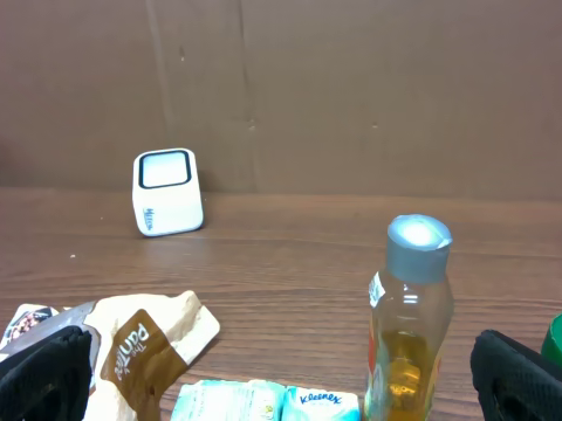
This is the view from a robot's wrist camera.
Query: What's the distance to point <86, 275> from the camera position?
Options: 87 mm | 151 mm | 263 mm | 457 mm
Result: 457 mm
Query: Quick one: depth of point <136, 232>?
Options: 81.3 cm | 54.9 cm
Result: 54.9 cm
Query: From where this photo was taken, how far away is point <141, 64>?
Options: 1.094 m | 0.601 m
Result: 0.601 m
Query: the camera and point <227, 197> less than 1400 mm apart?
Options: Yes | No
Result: Yes
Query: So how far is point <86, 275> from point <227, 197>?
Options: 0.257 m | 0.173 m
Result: 0.257 m
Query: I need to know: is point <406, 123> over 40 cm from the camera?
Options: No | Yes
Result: Yes
